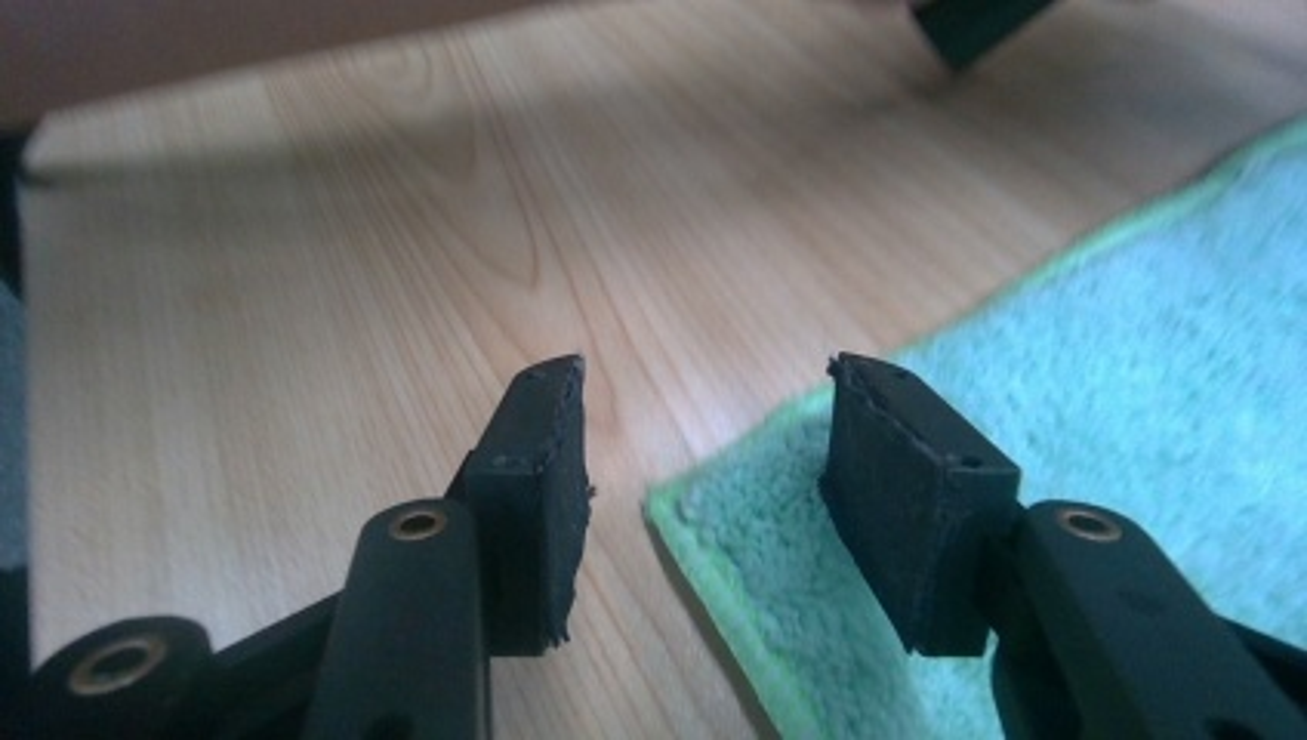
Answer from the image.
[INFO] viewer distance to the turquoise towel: 5.0 inches
